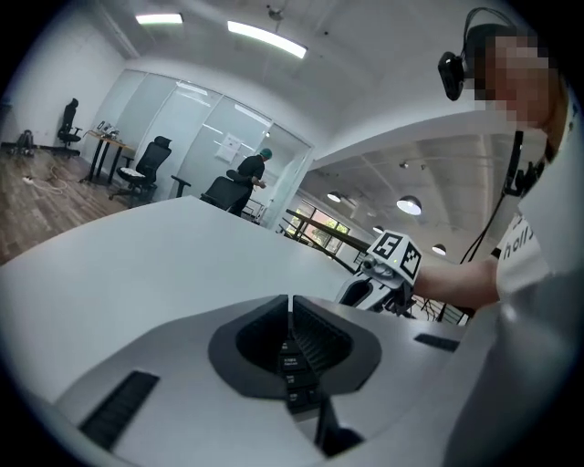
The estimated depth of pixel <235, 129> from the camera is 2.1 meters.
As the crow flies, pixel <311, 137> to pixel <302, 187> is 3.2 meters.
Of pixel <341, 271> and pixel <325, 153>, the more remote from the camera is pixel <325, 153>.
